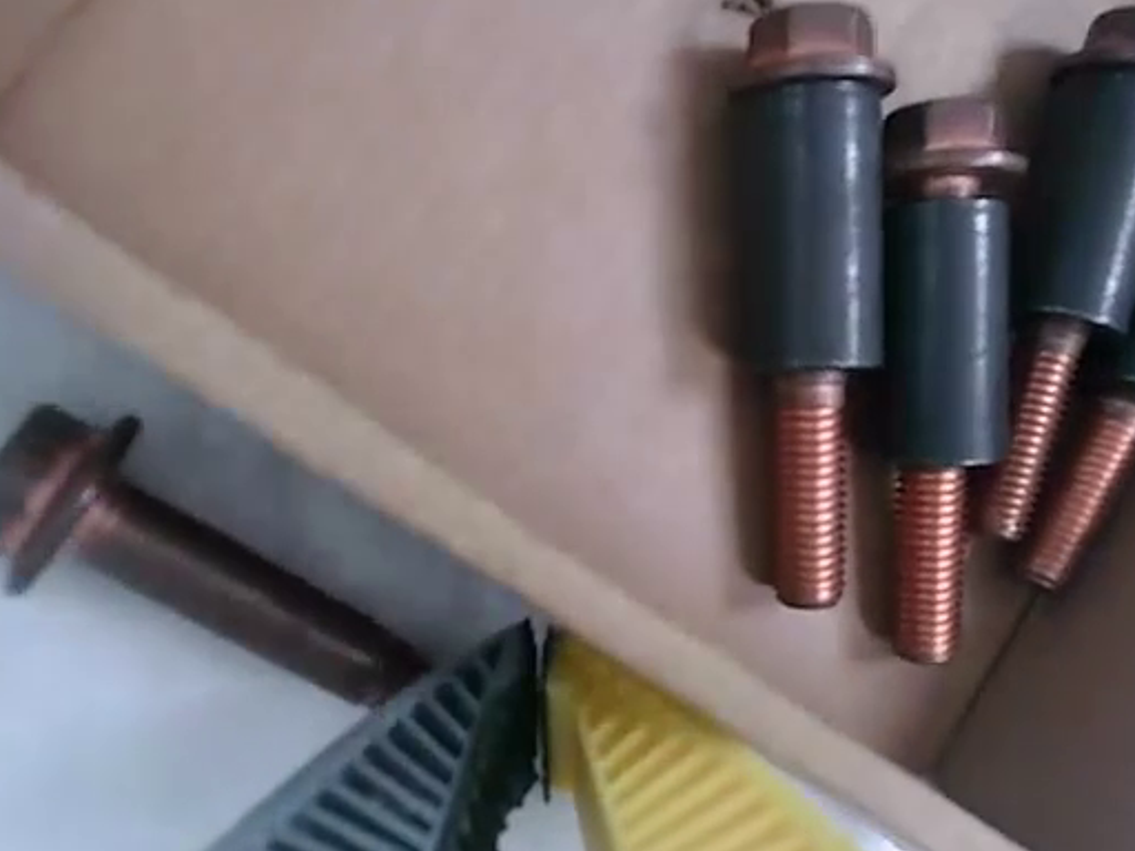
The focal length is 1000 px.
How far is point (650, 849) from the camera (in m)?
0.09
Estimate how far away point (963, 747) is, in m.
0.15
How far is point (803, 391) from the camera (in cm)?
12.4
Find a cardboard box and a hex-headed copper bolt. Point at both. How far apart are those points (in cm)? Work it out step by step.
Cardboard box: at (386, 191), depth ≈ 11.5 cm
Hex-headed copper bolt: at (805, 107), depth ≈ 11.4 cm
Difference in the image plane ≈ 4.9 cm
Depth difference = 11.5 − 11.4 = 0.1 cm
Total distance = √(difference in the image plane² + depth difference²) = √(4.9² + 0.1²) = 4.9 cm
